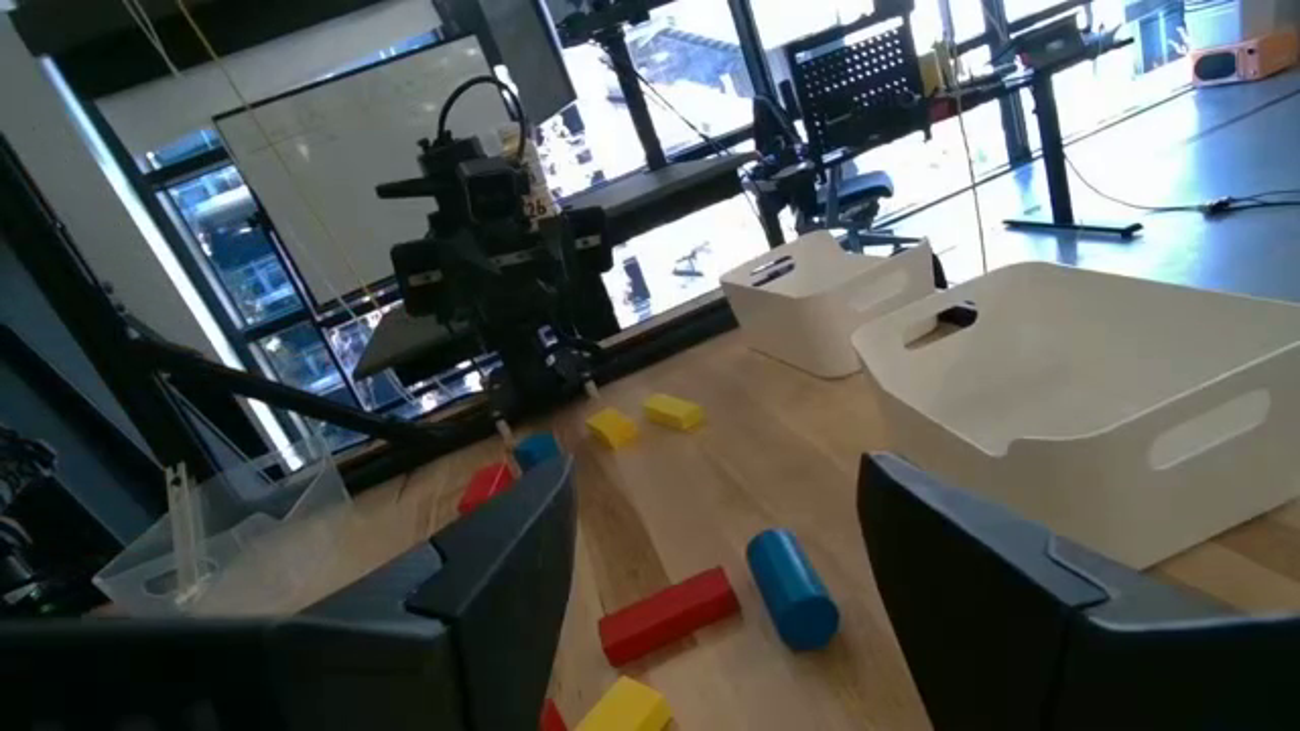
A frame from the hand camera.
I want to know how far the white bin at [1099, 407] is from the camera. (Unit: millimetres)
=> approximately 401 millimetres
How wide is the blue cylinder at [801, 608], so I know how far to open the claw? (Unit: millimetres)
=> approximately 28 millimetres
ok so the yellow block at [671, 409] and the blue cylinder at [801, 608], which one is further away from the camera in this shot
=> the yellow block
